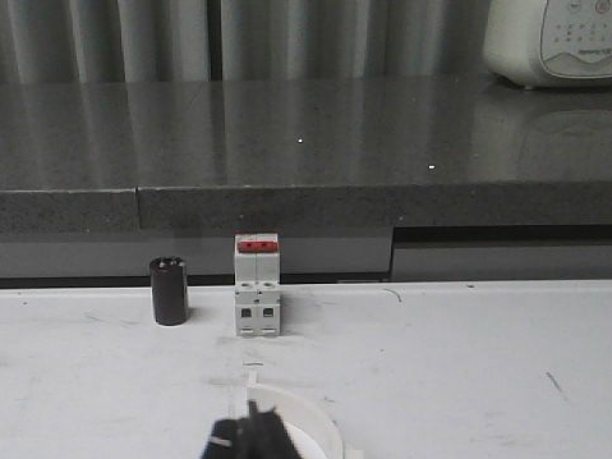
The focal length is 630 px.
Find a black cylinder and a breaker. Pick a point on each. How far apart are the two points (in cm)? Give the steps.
Black cylinder: at (168, 271), depth: about 50.2 cm
Breaker: at (256, 249), depth: about 48.7 cm
Difference in the image plane: about 7.2 cm
Depth difference = 50.2 - 48.7 = 1.5 cm
Total distance = sqrt(difference in the image plane^2 + depth difference^2) = sqrt(7.2^2 + 1.5^2) = 7.4 cm
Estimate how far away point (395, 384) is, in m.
0.443
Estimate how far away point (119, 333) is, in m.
0.516
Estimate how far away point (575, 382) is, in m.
0.437
